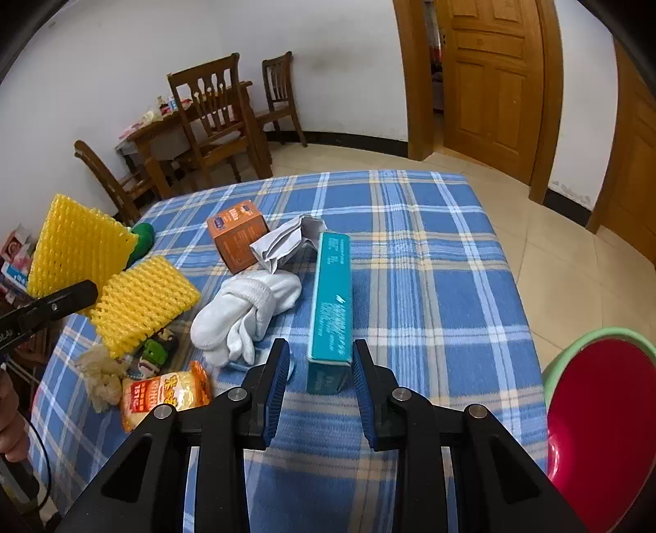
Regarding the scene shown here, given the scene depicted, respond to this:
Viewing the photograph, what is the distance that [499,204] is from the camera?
3.627ft

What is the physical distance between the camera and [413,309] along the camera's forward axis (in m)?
0.169

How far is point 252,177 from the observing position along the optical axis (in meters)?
1.781

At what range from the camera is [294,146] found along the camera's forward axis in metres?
2.135

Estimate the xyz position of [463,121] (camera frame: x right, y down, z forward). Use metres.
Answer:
(1.027, -1.163, 1.374)

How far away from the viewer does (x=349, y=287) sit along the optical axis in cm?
13.5

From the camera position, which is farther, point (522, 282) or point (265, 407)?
point (522, 282)

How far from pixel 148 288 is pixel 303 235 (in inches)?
5.02

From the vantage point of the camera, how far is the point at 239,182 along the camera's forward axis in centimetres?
177.0

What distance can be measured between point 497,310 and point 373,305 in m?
0.095

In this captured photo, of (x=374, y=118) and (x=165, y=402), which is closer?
(x=165, y=402)

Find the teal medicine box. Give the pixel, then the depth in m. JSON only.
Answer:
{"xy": [334, 296], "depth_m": 0.130}

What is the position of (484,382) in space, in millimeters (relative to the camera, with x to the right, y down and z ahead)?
(99, 62, 123)

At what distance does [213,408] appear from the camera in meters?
0.068

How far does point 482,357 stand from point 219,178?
89.25 inches

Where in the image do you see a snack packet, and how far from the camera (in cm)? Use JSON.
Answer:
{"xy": [163, 394], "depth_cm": 13.2}

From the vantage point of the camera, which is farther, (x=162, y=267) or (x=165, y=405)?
(x=162, y=267)

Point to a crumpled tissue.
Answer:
(99, 377)

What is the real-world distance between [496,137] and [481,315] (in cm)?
181.7

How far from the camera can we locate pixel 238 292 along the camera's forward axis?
15.4cm

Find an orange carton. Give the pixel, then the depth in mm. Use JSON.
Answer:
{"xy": [238, 233], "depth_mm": 206}
